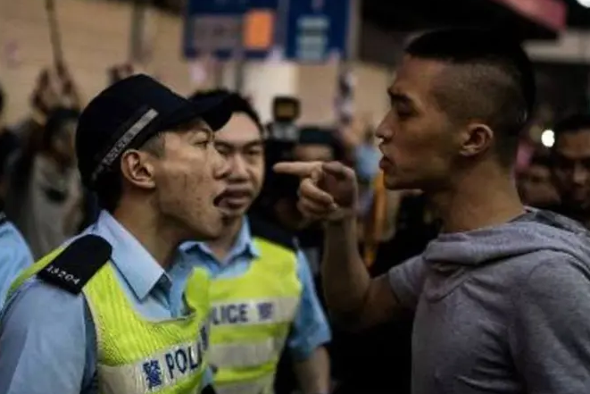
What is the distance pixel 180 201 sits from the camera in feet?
9.12

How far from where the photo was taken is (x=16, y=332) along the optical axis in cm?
241

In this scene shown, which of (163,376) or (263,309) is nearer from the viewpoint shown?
(163,376)

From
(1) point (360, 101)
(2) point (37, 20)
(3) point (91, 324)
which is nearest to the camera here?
(3) point (91, 324)

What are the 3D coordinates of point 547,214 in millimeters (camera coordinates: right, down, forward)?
(561, 40, 2572)

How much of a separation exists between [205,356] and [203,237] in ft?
1.02

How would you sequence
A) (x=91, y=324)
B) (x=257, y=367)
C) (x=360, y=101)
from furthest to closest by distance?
(x=360, y=101)
(x=257, y=367)
(x=91, y=324)

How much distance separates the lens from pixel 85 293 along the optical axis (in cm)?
247

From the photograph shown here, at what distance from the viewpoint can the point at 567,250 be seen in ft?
7.66

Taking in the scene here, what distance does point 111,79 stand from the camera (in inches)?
370

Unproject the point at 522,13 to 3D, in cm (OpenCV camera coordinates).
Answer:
(323, -260, 1644)

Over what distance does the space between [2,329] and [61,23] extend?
8682 millimetres

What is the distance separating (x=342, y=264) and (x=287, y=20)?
6965 millimetres

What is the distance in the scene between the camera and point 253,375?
3786mm

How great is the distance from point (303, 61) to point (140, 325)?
707cm

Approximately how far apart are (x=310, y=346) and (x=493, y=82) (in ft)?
5.98

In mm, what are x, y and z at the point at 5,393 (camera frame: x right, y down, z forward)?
(-594, 404, 2391)

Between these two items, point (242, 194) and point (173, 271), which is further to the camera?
point (242, 194)

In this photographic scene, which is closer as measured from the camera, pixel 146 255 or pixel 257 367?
pixel 146 255

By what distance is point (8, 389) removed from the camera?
239cm

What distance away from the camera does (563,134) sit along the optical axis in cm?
467

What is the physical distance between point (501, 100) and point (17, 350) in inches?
45.7

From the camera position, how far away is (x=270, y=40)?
30.6 ft
